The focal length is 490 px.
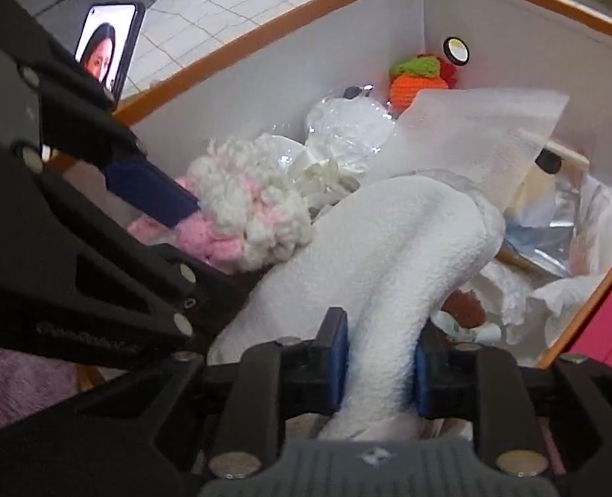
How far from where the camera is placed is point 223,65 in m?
0.243

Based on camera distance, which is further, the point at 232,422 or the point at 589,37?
the point at 589,37

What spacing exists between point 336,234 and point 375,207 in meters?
0.019

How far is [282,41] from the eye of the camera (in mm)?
258

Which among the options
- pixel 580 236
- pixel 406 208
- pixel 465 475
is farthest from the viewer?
pixel 580 236

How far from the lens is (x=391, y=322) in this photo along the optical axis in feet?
0.388

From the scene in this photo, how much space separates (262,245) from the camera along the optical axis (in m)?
0.186

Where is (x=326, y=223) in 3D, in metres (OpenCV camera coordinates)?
(0.008, -0.010, 0.191)

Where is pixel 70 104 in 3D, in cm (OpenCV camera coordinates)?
(-8.1, -4.6, 14.6)

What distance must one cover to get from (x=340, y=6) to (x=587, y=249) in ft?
0.644

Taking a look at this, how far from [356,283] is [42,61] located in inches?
5.16

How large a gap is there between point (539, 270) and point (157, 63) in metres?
0.417

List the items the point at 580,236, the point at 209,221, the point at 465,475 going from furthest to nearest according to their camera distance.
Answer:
the point at 580,236 > the point at 209,221 > the point at 465,475

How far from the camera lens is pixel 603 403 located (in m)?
0.066

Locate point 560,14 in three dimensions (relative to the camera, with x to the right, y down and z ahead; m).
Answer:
(0.141, -0.132, 0.226)

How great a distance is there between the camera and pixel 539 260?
0.213 m

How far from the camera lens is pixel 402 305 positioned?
121 mm

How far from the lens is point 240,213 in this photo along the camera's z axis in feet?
0.613

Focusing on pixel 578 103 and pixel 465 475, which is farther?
pixel 578 103

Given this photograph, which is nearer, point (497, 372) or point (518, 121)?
point (497, 372)

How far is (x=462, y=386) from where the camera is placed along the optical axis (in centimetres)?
9.3

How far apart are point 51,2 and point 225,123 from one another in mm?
2237

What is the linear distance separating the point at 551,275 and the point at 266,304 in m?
0.134
